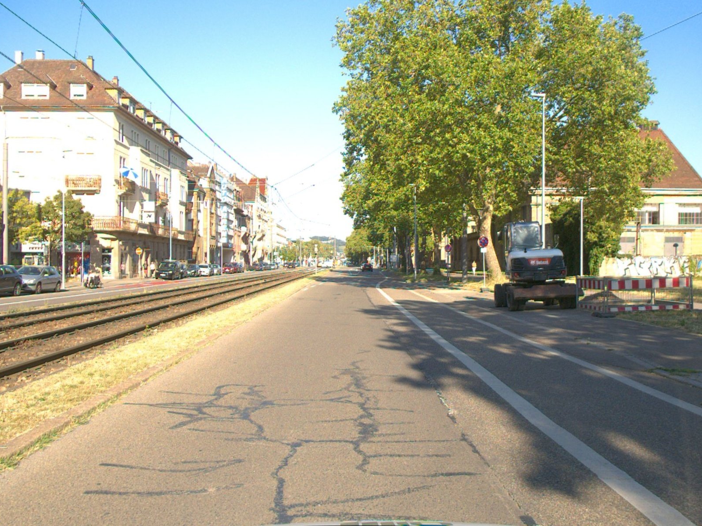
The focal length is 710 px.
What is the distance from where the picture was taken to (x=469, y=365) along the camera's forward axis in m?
10.9

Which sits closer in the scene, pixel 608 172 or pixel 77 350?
pixel 77 350

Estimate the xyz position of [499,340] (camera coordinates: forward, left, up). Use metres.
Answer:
(14.98, -3.15, -1.57)

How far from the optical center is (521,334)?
54.7 feet

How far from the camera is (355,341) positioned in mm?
13828

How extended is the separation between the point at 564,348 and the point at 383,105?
22.7 m

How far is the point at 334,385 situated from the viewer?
9027 millimetres

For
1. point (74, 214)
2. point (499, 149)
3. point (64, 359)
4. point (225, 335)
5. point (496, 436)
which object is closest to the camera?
point (496, 436)

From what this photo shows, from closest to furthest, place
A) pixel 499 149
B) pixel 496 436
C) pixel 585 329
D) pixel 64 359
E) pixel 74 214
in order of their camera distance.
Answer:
pixel 496 436, pixel 64 359, pixel 585 329, pixel 499 149, pixel 74 214

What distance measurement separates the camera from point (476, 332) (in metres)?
16.5

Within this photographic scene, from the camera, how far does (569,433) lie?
6.57 m

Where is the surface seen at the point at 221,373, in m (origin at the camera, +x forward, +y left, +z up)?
(9.67, 1.76, -1.44)

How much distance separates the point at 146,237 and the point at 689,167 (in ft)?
192

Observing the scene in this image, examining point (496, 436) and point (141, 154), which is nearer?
point (496, 436)

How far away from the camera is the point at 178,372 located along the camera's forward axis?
970cm

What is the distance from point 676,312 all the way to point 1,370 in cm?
1676

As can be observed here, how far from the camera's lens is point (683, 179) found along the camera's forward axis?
71610 mm

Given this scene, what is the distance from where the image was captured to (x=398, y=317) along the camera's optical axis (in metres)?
20.6

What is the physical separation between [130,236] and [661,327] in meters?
63.6

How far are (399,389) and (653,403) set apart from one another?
2.97m

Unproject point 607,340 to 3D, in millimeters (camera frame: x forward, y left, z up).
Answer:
(14467, -5245, -1515)

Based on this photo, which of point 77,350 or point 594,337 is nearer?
point 77,350

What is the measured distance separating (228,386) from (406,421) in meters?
2.75
